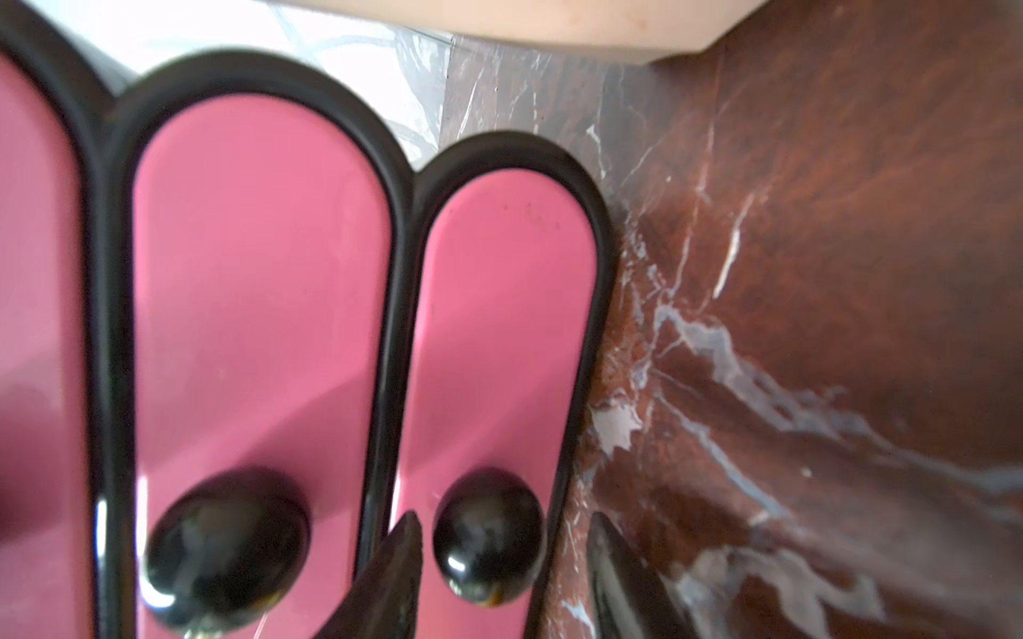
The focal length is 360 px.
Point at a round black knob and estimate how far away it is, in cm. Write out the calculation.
Position in the image: (488, 526)
Endpoints: (434, 523), (543, 551)
Size in pixels = √((543 - 434)² + (551 - 523)²) = 113 px
True size ≈ 2.9 cm
Distance = focal length · true size / size in pixels = 360 · 2.9 / 113 = 9.2 cm
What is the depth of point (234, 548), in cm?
7.0
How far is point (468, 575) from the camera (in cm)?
8.7
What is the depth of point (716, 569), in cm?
7.2
